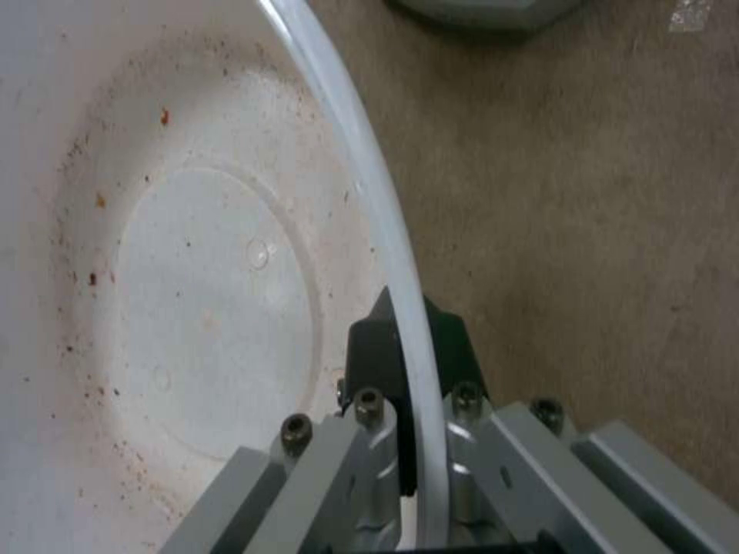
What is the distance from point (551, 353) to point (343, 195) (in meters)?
0.59

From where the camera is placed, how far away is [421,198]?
0.69 m

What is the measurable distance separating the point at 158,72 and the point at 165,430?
0.13 metres

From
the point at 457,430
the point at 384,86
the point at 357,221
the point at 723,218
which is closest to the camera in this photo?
the point at 457,430

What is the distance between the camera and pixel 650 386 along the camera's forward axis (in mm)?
577

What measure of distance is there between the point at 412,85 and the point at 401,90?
0.02m

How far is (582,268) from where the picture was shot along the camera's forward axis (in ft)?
1.98

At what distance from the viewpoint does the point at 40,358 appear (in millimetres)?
177

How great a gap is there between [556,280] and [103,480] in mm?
628

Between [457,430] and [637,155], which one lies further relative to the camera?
[637,155]

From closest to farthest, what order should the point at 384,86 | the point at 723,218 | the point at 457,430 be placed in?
the point at 457,430 < the point at 723,218 < the point at 384,86

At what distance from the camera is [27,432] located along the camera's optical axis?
0.567ft

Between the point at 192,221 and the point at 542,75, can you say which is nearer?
the point at 192,221

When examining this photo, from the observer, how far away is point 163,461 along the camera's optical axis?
18.4 centimetres

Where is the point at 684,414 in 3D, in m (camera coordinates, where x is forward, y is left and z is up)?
(0.563, -0.488, -0.158)

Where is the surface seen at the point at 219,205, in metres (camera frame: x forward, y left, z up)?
(0.165, 0.066, 0.024)

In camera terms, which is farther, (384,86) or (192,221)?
(384,86)

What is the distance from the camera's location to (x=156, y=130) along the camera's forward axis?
0.548 feet

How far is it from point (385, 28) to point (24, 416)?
68.4 centimetres

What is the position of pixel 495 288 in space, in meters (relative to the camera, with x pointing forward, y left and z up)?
(0.654, -0.225, -0.014)

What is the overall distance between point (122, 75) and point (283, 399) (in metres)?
0.13

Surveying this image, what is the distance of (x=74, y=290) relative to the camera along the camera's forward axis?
182 millimetres

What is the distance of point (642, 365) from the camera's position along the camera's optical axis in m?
0.58
